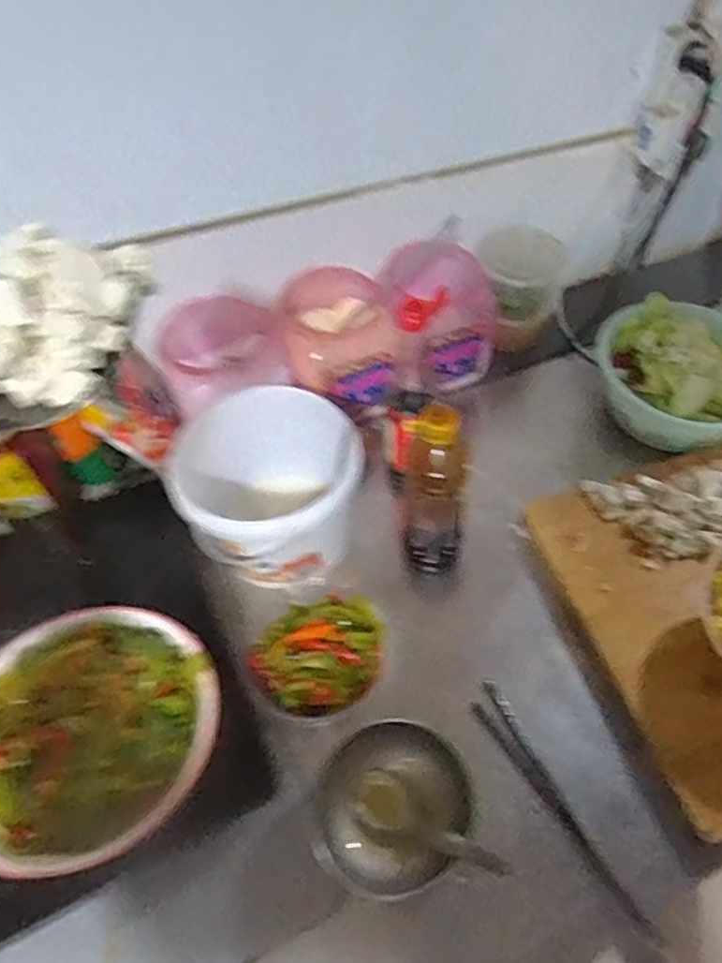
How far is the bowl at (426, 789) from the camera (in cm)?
53.1
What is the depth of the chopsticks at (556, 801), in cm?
57.7
